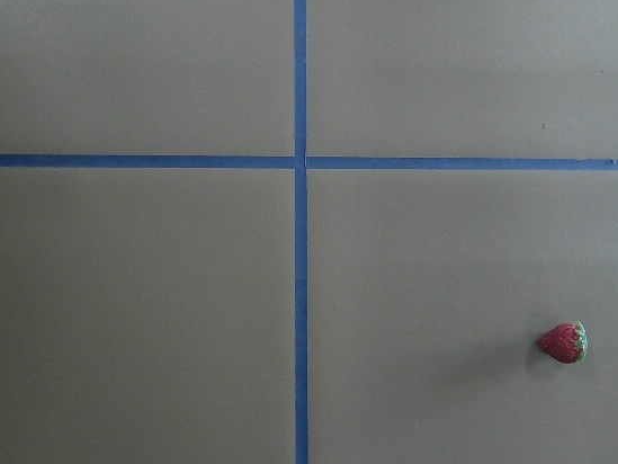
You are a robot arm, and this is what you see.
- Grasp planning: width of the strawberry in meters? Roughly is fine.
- The strawberry: about 0.04 m.
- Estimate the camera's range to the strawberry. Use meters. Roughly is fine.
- Roughly 0.41 m from the viewpoint.
